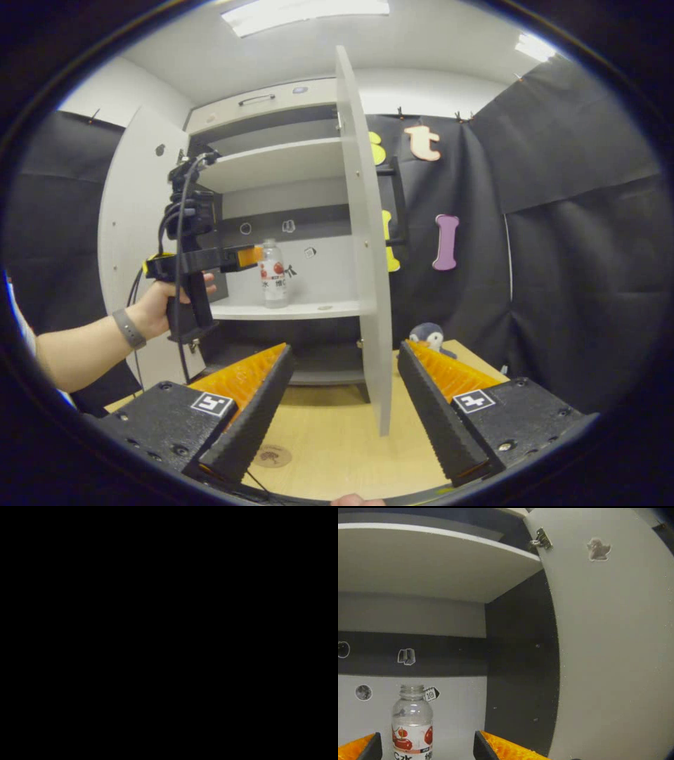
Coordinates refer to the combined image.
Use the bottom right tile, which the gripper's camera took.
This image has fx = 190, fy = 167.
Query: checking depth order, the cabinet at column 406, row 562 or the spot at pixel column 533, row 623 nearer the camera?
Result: the cabinet at column 406, row 562
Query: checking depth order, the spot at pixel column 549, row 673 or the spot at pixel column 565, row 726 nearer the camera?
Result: the spot at pixel column 565, row 726
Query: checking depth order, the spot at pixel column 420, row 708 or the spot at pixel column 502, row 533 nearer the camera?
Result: the spot at pixel column 420, row 708
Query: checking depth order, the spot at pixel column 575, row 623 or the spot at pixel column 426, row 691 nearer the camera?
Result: the spot at pixel column 575, row 623
